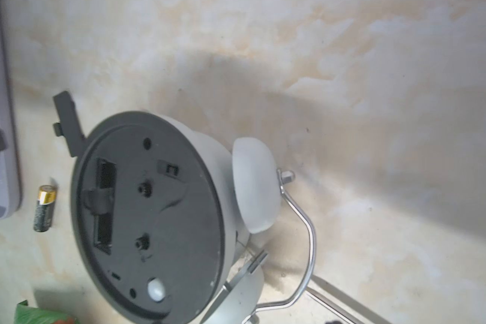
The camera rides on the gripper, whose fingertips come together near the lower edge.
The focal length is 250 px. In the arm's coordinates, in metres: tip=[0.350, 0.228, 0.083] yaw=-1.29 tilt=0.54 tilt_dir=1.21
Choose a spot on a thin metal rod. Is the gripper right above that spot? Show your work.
Thin metal rod: at (315, 295)
Where the gripper would land: (304, 249)
Error right in the picture: about 0.008 m
Error up in the picture: about -0.027 m
Picture right, in the arm's axes = (cos(yaw), sin(yaw)) = (cos(-1.29), sin(-1.29)) = (0.277, -0.961)
Picture up, in the arm's axes = (-sin(yaw), cos(yaw)) = (0.961, 0.277)
Move = error right * picture right + error up * picture up = 0.008 * (0.277, -0.961) + (-0.027) * (0.961, 0.277) = (-0.024, -0.015) m
Target = tip + move = (0.350, 0.228) + (-0.024, -0.015) = (0.326, 0.213) m
Distance to move = sqrt((-0.024)^2 + (-0.015)^2) = 0.028 m
Lined up (within 0.02 m)? 0.028 >= 0.02, so no
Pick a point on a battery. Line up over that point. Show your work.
Battery: at (48, 192)
Where the gripper would land: (304, 249)
Error right in the picture: about -0.267 m
Error up in the picture: about 0.009 m
Picture right, in the arm's axes = (cos(yaw), sin(yaw)) = (cos(-1.29), sin(-1.29)) = (0.277, -0.961)
Picture up, in the arm's axes = (-sin(yaw), cos(yaw)) = (0.961, 0.277)
Move = error right * picture right + error up * picture up = -0.267 * (0.277, -0.961) + 0.009 * (0.961, 0.277) = (-0.065, 0.259) m
Target = tip + move = (0.350, 0.228) + (-0.065, 0.259) = (0.285, 0.487) m
Distance to move = sqrt((-0.065)^2 + 0.259^2) = 0.267 m
Lined up before moving (within 0.02 m)? 0.267 >= 0.02, so no
